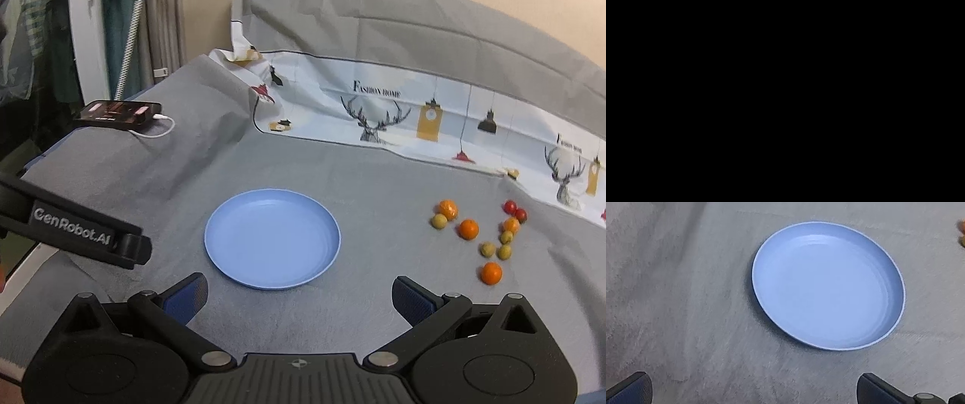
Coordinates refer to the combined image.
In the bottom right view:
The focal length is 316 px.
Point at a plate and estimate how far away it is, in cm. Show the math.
Position in the image: (828, 287)
Endpoints: (758, 249), (897, 323)
Span in the image = √((897 − 758)² + (323 − 249)²) = 157 px
Real span ≈ 19.7 cm
Depth = focal length × real span / span in the image = 316 × 19.7 / 157 = 39.7 cm
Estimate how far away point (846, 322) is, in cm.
36.9
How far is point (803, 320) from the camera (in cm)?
37.0
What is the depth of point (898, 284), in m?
0.384
